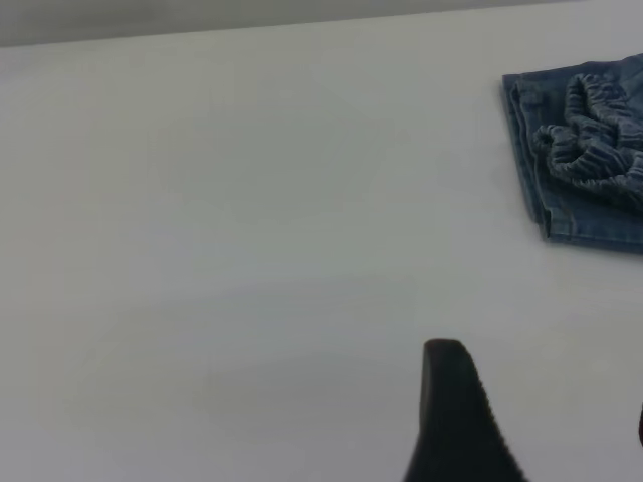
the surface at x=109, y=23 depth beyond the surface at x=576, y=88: 117 mm.
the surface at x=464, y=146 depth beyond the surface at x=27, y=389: 131 mm.
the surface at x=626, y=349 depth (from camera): 469 mm.
